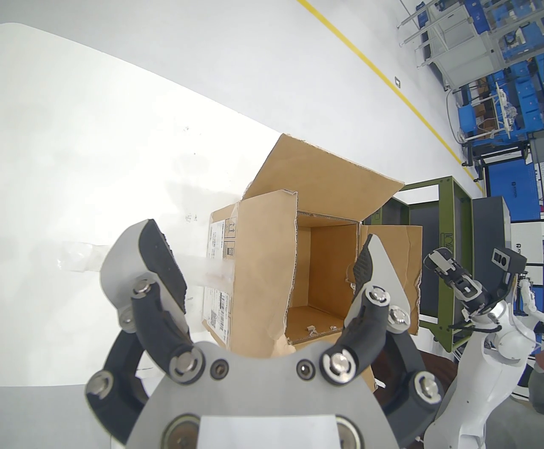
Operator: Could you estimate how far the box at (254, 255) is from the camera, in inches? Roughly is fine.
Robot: about 10 inches
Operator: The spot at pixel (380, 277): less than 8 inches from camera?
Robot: yes
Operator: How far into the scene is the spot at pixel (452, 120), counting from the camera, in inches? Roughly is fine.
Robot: about 143 inches
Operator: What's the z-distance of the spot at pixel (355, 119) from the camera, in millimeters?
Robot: about 1842 millimeters
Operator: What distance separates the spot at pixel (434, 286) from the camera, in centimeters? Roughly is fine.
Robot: about 103 centimeters
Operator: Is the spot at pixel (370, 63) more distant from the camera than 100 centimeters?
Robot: yes
